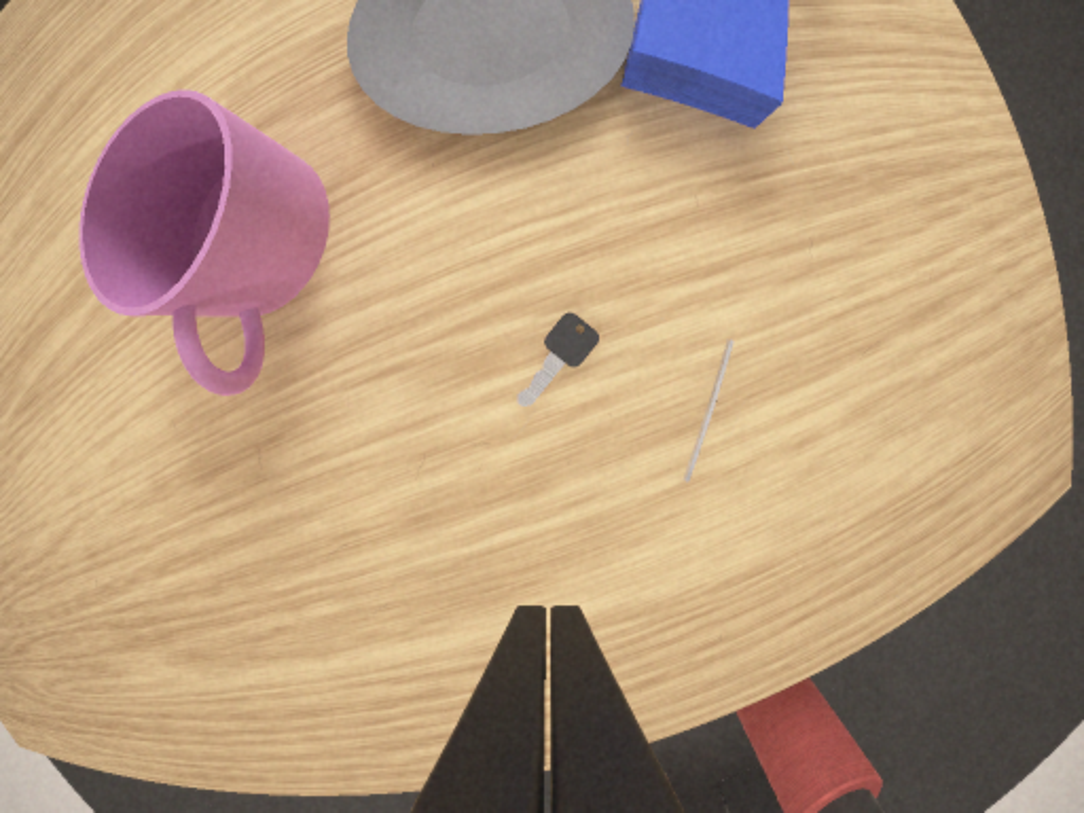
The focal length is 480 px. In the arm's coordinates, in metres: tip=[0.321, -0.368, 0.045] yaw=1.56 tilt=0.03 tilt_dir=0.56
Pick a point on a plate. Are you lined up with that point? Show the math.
Plate: pixel (485, 58)
Where the gripper would land: (544, 475)
Gap right in the image ≈ -0.027 m
Gap up in the image ≈ 0.205 m
Image right, in the arm's axes = (cos(yaw), sin(yaw)) = (cos(1.56), sin(1.56)) = (0.011, 1.000)
Image up, in the arm's axes = (-sin(yaw), cos(yaw)) = (-1.000, 0.011)
Move = gap right * image right + gap up * image up = -0.027 * (0.011, 1.000) + 0.205 * (-1.000, 0.011) = (-0.205, -0.025) m
New position = tip + move = (0.321, -0.368) + (-0.205, -0.025) = (0.116, -0.393) m
Length of the move = sqrt((-0.205)^2 + (-0.025)^2) = 0.207 m
Lined up (within 0.02 m)? 0.207 >= 0.02, so no
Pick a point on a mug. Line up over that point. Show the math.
Mug: pixel (172, 217)
Where the gripper would land: (544, 475)
Gap right in the image ≈ -0.187 m
Gap up in the image ≈ 0.134 m
Image right, in the arm's axes = (cos(yaw), sin(yaw)) = (cos(1.56), sin(1.56)) = (0.011, 1.000)
Image up, in the arm's axes = (-sin(yaw), cos(yaw)) = (-1.000, 0.011)
Move = gap right * image right + gap up * image up = -0.187 * (0.011, 1.000) + 0.134 * (-1.000, 0.011) = (-0.136, -0.186) m
New position = tip + move = (0.321, -0.368) + (-0.136, -0.186) = (0.185, -0.554) m
Length of the move = sqrt((-0.136)^2 + (-0.186)^2) = 0.230 m
Lined up before the move (within 0.02 m)? 0.230 >= 0.02, so no
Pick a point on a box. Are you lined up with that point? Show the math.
Box: pixel (712, 56)
Where the gripper would land: (544, 475)
Gap right in the image ≈ 0.074 m
Gap up in the image ≈ 0.193 m
Image right, in the arm's axes = (cos(yaw), sin(yaw)) = (cos(1.56), sin(1.56)) = (0.011, 1.000)
Image up, in the arm's axes = (-sin(yaw), cos(yaw)) = (-1.000, 0.011)
Move = gap right * image right + gap up * image up = 0.074 * (0.011, 1.000) + 0.193 * (-1.000, 0.011) = (-0.192, 0.076) m
New position = tip + move = (0.321, -0.368) + (-0.192, 0.076) = (0.129, -0.292) m
Length of the move = sqrt((-0.192)^2 + 0.076^2) = 0.206 m
Lined up (within 0.02 m)? 0.206 >= 0.02, so no
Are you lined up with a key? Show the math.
Key: pixel (562, 354)
Where the gripper would land: (544, 475)
Gap right in the image ≈ 0.008 m
Gap up in the image ≈ 0.057 m
Image right, in the arm's axes = (cos(yaw), sin(yaw)) = (cos(1.56), sin(1.56)) = (0.011, 1.000)
Image up, in the arm's axes = (-sin(yaw), cos(yaw)) = (-1.000, 0.011)
Move = gap right * image right + gap up * image up = 0.008 * (0.011, 1.000) + 0.057 * (-1.000, 0.011) = (-0.057, 0.009) m
New position = tip + move = (0.321, -0.368) + (-0.057, 0.009) = (0.264, -0.359) m
Length of the move = sqrt((-0.057)^2 + 0.009^2) = 0.058 m
Lined up (within 0.02 m)? 0.058 >= 0.02, so no
